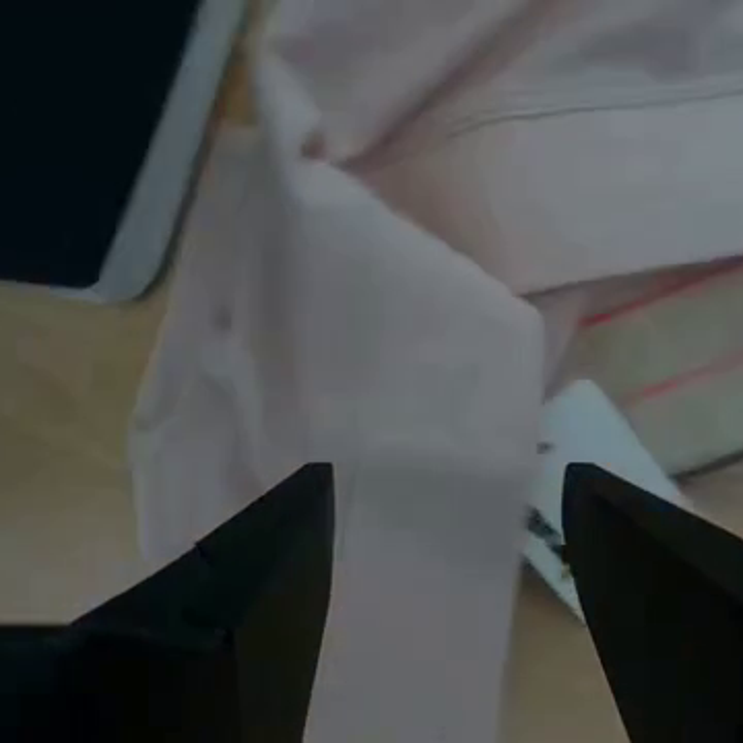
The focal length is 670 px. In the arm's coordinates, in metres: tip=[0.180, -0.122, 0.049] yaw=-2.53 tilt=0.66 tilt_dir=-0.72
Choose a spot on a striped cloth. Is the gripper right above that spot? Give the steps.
Striped cloth: at (725, 347)
Spot straight below the gripper: (465, 508)
Error right in the image: about 0.060 m
Error up in the image: about 0.036 m
Image right, in the arm's axes = (cos(yaw), sin(yaw)) = (cos(-2.53), sin(-2.53)) = (-0.819, -0.574)
Image up, in the arm's axes = (-sin(yaw), cos(yaw)) = (0.574, -0.819)
Move = error right * image right + error up * image up = 0.060 * (-0.819, -0.574) + 0.036 * (0.574, -0.819) = (-0.028, -0.064) m
Target = tip + move = (0.180, -0.122) + (-0.028, -0.064) = (0.152, -0.186) m
Length of the move = sqrt((-0.028)^2 + (-0.064)^2) = 0.070 m
Lined up (within 0.02 m)? 0.070 >= 0.02, so no
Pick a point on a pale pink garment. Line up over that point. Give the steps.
Pale pink garment: at (519, 147)
Spot straight below the gripper: (465, 508)
Error right in the image: about 0.015 m
Error up in the image: about 0.077 m
Image right, in the arm's axes = (cos(yaw), sin(yaw)) = (cos(-2.53), sin(-2.53)) = (-0.819, -0.574)
Image up, in the arm's axes = (-sin(yaw), cos(yaw)) = (0.574, -0.819)
Move = error right * image right + error up * image up = 0.015 * (-0.819, -0.574) + 0.077 * (0.574, -0.819) = (0.032, -0.072) m
Target = tip + move = (0.180, -0.122) + (0.032, -0.072) = (0.212, -0.194) m
Length of the move = sqrt(0.032^2 + (-0.072)^2) = 0.079 m
Lined up already (within 0.02 m)? 0.079 >= 0.02, so no
